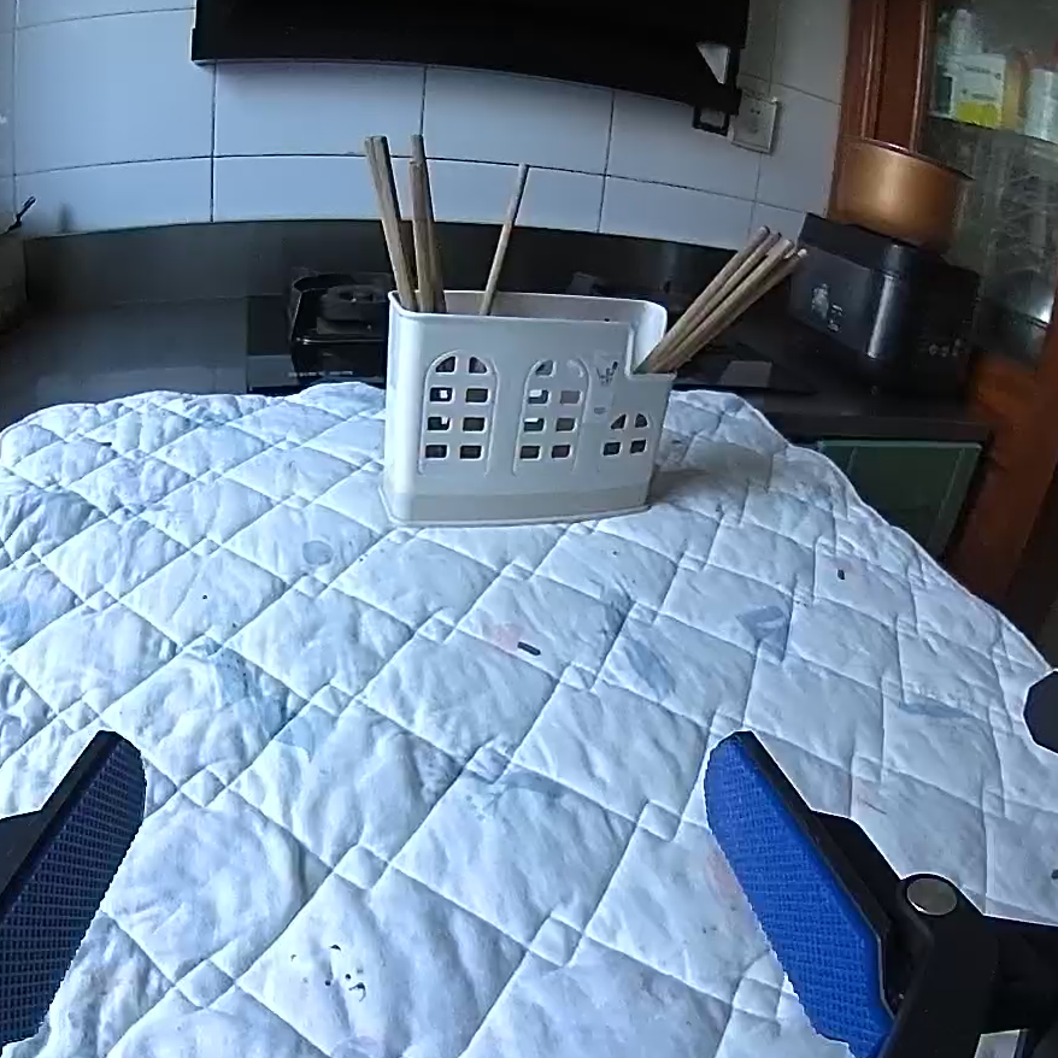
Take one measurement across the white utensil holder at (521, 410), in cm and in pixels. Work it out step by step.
True span: about 15.6 cm
Edge pixels: (524, 521), (534, 294)
Span in pixels = sqrt((534 - 524)^2 + (521 - 294)^2) = 227 px
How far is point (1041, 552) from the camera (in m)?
0.945
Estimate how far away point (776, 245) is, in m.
0.429
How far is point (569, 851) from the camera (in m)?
0.273
